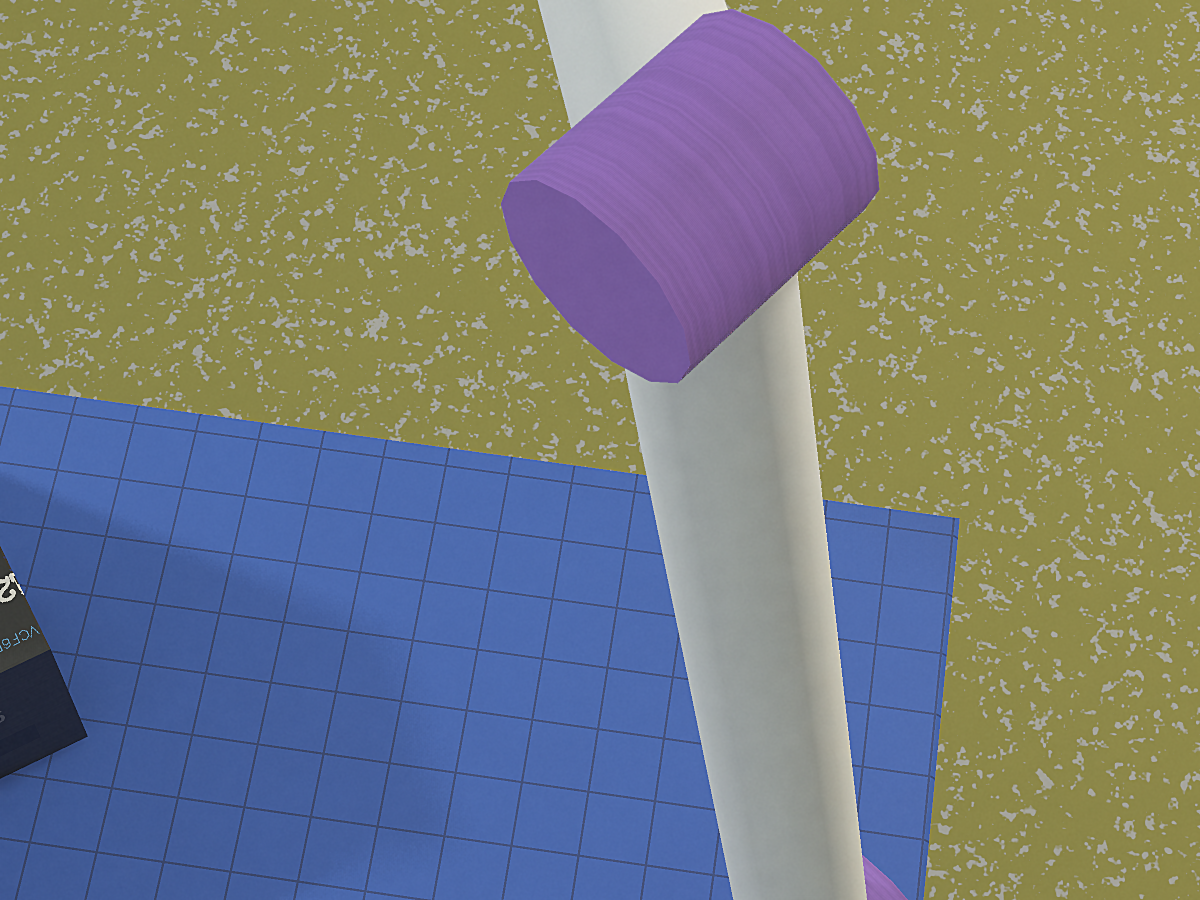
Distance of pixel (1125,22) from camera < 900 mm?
no

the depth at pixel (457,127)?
2042 mm

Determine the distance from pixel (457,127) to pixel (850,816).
1281 mm

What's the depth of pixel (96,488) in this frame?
1150 mm

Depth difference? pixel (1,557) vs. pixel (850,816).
209 mm

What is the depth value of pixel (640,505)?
1150 mm

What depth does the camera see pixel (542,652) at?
1120 mm

